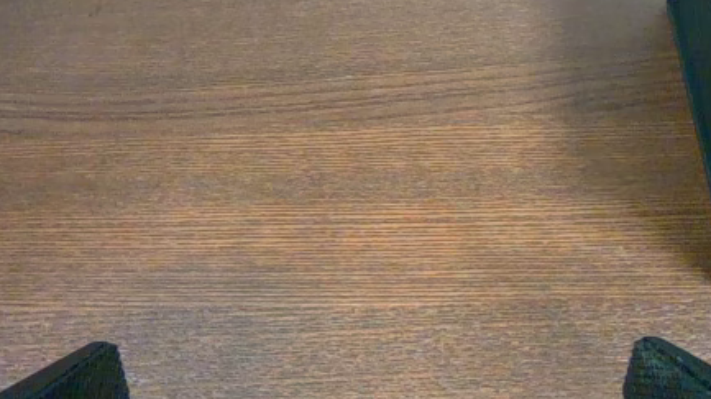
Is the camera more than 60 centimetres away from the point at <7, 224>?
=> nope
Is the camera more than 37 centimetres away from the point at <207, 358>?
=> nope
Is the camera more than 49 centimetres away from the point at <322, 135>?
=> nope
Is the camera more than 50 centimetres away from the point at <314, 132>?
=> nope
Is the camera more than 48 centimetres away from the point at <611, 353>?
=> nope
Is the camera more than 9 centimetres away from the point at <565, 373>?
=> yep
